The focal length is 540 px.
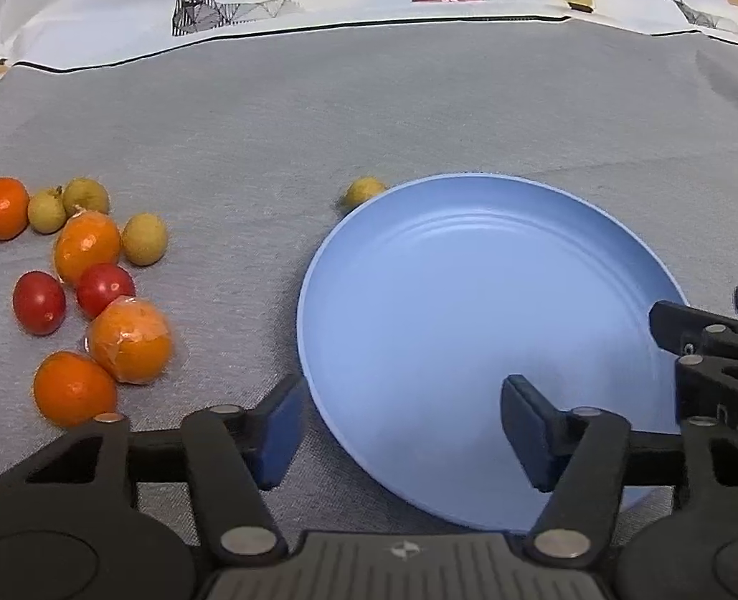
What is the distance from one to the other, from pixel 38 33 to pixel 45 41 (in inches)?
1.56

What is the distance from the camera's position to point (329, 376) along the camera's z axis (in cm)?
23.6

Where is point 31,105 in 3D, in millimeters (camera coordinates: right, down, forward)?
(-274, -148, 346)

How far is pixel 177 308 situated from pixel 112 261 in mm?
45

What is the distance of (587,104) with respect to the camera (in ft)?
1.29

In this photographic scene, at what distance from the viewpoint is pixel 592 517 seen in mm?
65

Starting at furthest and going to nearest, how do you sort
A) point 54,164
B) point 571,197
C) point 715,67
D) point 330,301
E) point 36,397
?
1. point 715,67
2. point 54,164
3. point 571,197
4. point 330,301
5. point 36,397

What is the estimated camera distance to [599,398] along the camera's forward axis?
0.791 feet

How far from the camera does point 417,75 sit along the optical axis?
0.40m

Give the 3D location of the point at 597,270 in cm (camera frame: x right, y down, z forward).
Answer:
(13.1, -1.5, 28.6)

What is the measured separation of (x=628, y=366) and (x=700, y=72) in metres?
0.38

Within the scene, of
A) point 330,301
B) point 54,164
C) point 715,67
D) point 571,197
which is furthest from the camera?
point 715,67

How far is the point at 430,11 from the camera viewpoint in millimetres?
460

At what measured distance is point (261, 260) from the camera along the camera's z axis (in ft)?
0.94

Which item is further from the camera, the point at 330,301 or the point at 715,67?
the point at 715,67

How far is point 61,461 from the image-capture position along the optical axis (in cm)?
8.1

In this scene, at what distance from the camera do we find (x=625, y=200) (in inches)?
13.05

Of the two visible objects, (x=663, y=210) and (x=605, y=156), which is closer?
(x=663, y=210)

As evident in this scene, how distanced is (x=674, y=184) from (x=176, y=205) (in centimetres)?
34.8

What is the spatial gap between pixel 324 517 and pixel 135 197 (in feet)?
0.72

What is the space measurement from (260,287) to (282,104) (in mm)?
160

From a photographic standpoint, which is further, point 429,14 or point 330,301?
point 429,14

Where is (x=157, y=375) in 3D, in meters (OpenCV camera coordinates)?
(-0.097, 0.035, 0.231)
